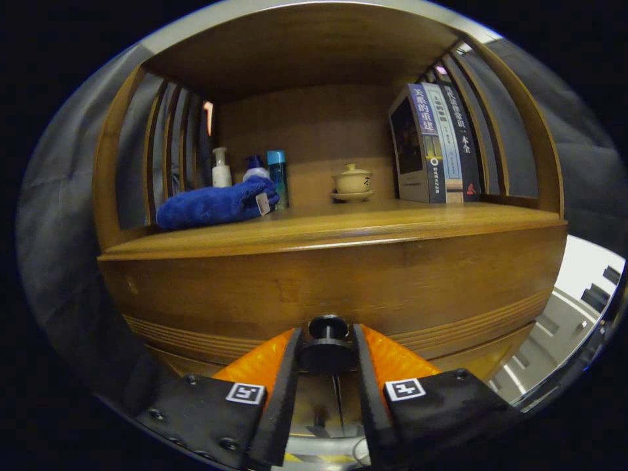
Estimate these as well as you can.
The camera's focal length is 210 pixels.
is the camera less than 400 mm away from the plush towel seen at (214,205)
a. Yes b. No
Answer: a
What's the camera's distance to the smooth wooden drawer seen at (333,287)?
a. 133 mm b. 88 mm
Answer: a
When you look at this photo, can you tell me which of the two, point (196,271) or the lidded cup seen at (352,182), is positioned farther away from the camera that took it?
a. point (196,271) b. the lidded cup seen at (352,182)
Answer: b
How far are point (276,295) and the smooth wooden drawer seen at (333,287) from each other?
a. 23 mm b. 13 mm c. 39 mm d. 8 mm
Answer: c
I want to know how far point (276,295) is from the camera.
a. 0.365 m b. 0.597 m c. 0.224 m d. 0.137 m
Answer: d
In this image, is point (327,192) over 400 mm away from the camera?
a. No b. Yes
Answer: b
